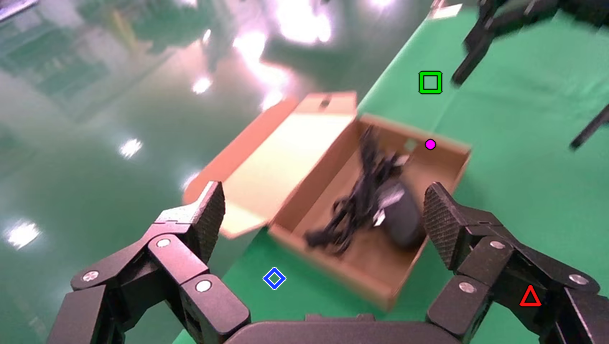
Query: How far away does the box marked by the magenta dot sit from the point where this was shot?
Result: approximately 466 millimeters
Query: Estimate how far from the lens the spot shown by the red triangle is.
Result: approximately 98 millimeters
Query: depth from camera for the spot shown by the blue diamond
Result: approximately 432 millimeters
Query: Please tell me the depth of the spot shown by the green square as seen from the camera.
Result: approximately 623 millimeters
